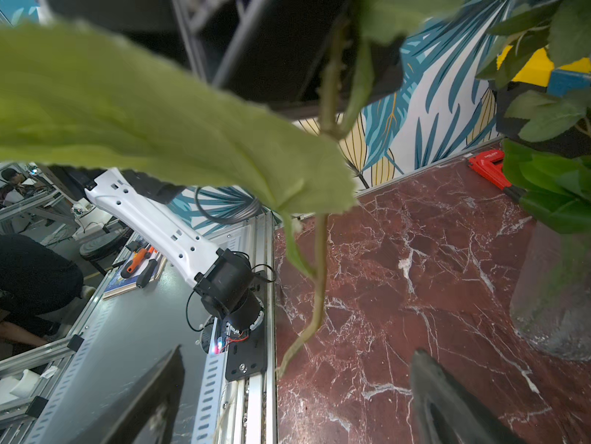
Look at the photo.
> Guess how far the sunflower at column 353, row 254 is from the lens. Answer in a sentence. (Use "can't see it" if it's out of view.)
can't see it
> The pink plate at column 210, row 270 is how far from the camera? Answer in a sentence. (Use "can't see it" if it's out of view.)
can't see it
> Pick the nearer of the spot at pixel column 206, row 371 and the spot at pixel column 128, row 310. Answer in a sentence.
The nearer one is the spot at pixel column 206, row 371.
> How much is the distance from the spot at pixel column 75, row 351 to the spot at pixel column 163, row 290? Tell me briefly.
Looks like 232 mm.
